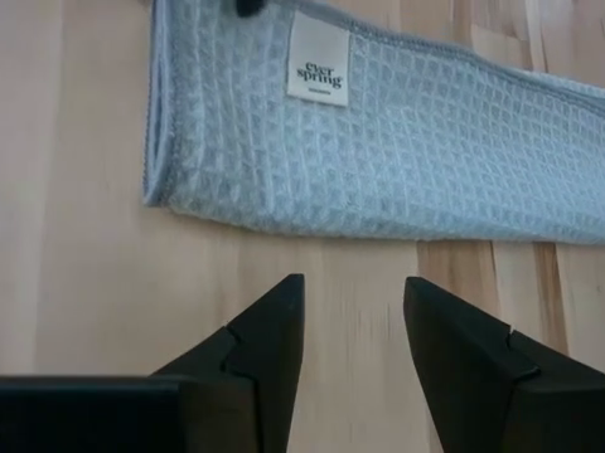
> Estimate depth: point (x=281, y=276).
[A] 215 millimeters
[B] 107 millimeters
[C] 75 millimeters
[D] 152 millimeters
[D] 152 millimeters
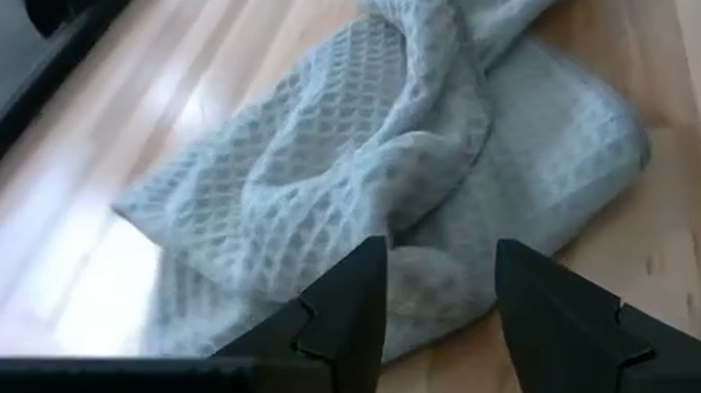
> Estimate depth: point (x=214, y=5).
[A] 110 millimeters
[B] 214 millimeters
[C] 811 millimeters
[D] 417 millimeters
[D] 417 millimeters
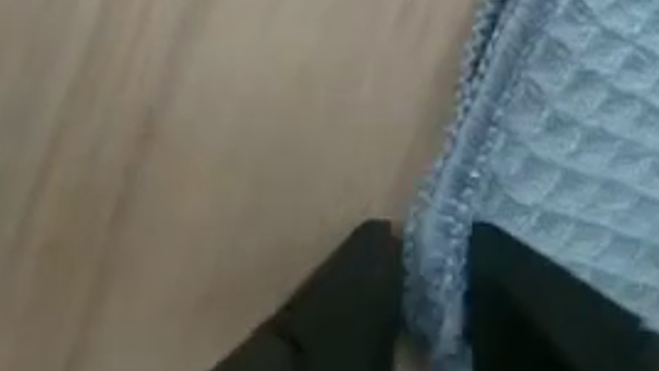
> Estimate depth: point (x=574, y=79).
[A] 111 millimeters
[B] 236 millimeters
[C] 162 millimeters
[D] 343 millimeters
[A] 111 millimeters
